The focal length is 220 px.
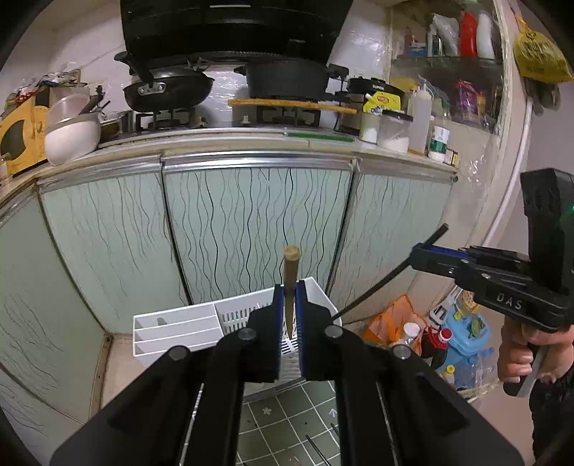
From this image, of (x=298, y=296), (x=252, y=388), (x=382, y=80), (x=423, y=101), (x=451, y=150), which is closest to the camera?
(x=298, y=296)

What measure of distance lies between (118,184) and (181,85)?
34.0 cm

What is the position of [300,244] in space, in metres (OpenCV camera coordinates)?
(0.036, 0.018, 0.600)

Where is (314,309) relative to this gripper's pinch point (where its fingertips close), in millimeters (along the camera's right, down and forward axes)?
(12, -3, -38)

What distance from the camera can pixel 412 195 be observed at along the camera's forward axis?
1.911 ft

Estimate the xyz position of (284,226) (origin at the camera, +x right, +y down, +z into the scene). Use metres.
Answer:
(-0.006, -0.030, 0.559)

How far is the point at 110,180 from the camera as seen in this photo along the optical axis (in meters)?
0.38

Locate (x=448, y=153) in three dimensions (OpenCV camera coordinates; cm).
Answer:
(56.5, -29.8, 57.9)

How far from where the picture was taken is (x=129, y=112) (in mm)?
617

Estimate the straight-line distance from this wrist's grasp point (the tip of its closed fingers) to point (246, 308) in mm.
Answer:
161

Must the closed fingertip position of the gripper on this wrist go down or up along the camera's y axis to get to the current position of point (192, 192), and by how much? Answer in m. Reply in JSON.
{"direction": "up", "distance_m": 0.137}

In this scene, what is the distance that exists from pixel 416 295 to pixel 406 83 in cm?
100.5

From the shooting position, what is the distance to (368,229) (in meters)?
0.61

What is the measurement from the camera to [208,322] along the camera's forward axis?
22.0cm

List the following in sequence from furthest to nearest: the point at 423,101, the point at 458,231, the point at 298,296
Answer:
1. the point at 458,231
2. the point at 423,101
3. the point at 298,296

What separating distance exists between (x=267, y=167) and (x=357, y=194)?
237mm

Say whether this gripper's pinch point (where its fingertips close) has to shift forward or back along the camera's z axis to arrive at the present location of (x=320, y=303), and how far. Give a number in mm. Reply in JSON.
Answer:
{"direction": "forward", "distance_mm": 153}

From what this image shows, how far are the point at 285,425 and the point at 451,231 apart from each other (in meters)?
0.79

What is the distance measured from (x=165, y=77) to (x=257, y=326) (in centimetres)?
66.7

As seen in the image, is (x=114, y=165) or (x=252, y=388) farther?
(x=114, y=165)

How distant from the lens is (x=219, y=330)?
0.21 metres

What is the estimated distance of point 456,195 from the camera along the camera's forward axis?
608 millimetres

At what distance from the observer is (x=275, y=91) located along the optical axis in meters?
0.57

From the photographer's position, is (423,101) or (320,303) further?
(423,101)

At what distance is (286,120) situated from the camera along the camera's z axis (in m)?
0.70

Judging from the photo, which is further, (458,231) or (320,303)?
(458,231)

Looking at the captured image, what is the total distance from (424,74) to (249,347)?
1144mm
